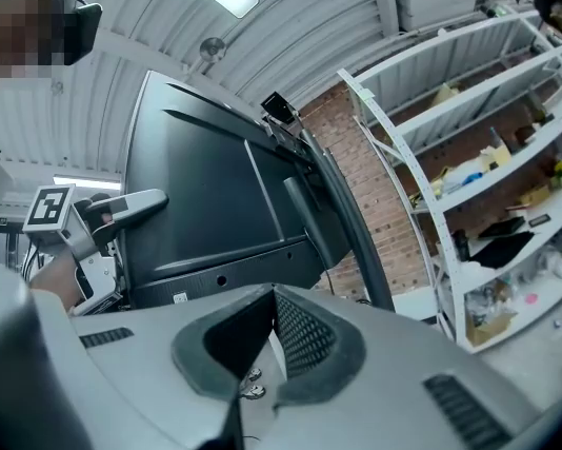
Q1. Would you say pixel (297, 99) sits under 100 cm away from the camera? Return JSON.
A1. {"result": false}

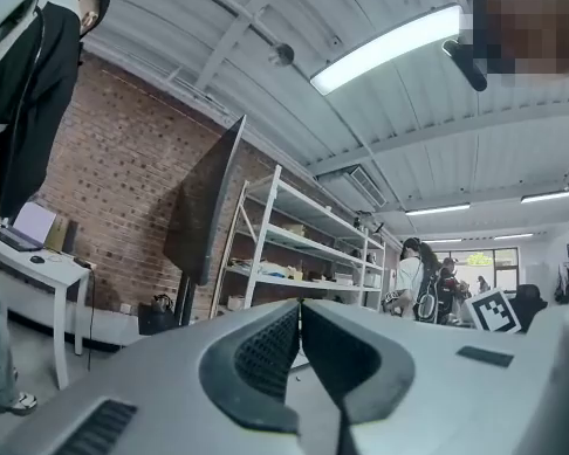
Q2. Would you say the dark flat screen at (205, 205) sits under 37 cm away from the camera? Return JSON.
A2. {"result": false}

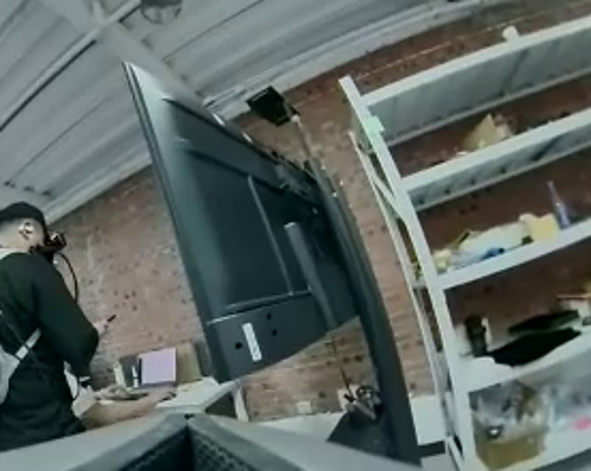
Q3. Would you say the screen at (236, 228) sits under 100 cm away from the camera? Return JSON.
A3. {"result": true}

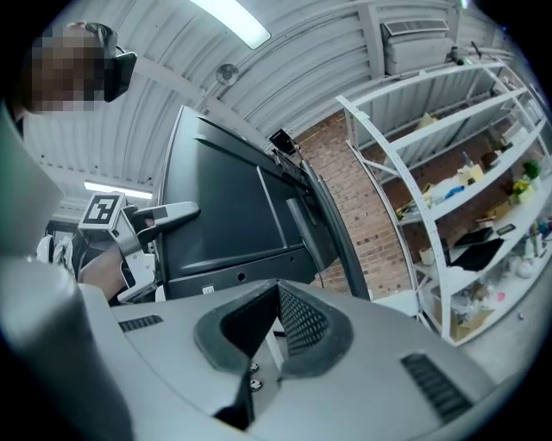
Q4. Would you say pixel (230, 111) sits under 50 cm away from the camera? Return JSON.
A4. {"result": false}

